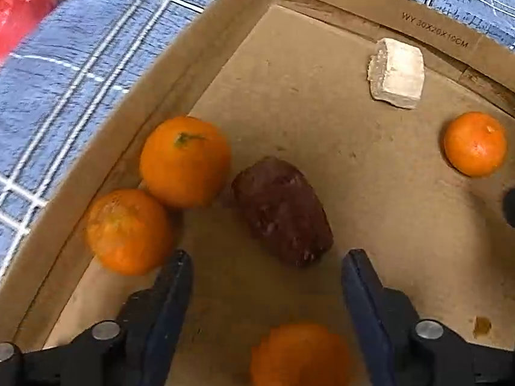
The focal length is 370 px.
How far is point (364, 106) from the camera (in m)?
0.186
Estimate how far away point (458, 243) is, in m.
0.155
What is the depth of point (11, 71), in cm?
16.6
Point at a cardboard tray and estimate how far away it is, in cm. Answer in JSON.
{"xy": [271, 64], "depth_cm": 19.4}
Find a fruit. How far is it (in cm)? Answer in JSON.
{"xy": [184, 159], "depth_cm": 13.0}
